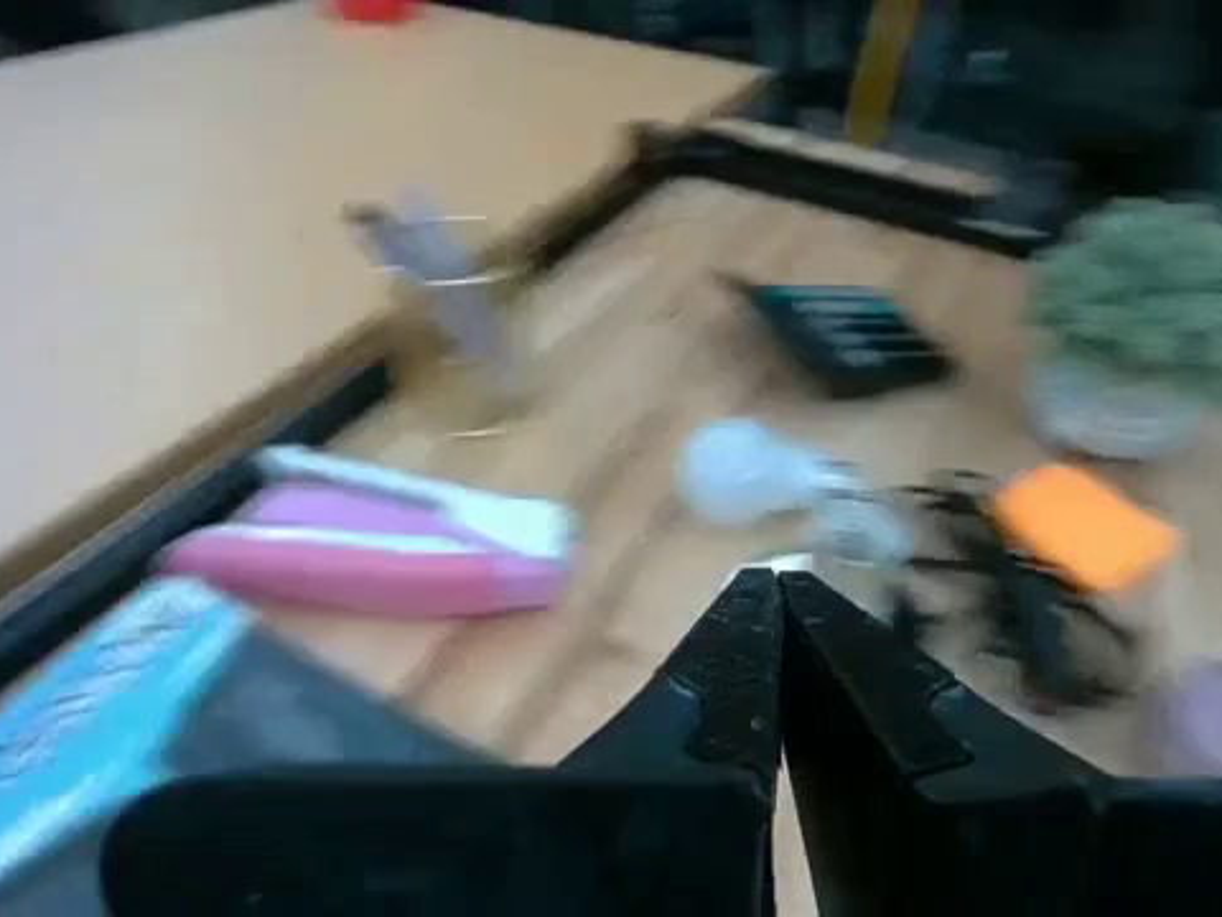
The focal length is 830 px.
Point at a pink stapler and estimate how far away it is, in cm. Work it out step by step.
Position in the image: (372, 538)
Edge pixels: (240, 514), (563, 585)
Apparent size = √((563 - 240)² + (585 - 514)²) = 331 px
Physical size ≈ 15.6 cm
Distance = focal length · physical size / apparent size = 830 · 15.6 / 331 = 39.1 cm
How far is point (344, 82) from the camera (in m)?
0.96
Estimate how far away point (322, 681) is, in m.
0.33
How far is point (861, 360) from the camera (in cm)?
51.2
